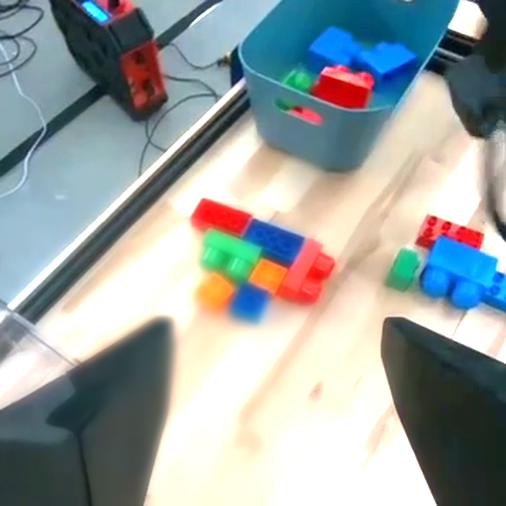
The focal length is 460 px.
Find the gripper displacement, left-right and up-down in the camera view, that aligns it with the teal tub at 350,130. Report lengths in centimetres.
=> 10.8 cm right, then 1.3 cm up.
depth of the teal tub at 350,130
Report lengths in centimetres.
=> 49.2 cm.
